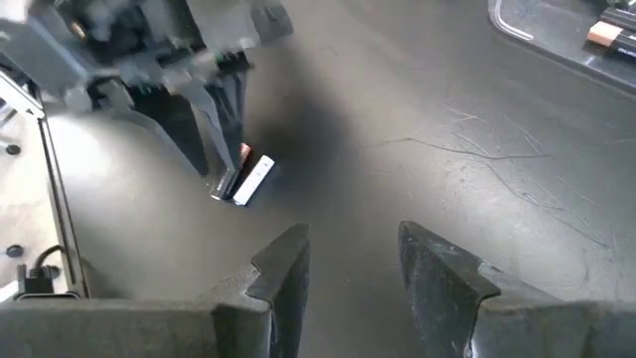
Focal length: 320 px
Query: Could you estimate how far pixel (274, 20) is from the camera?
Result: Roughly 19.2cm.
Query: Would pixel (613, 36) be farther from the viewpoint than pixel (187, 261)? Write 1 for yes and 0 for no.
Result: 0
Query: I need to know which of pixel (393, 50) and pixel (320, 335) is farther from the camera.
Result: Pixel (393, 50) is farther.
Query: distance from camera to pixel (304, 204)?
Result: The camera is 23.5cm from pixel (304, 204).
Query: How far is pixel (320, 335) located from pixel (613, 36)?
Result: About 24.5cm.
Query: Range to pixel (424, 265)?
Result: Depth: 8.2cm.
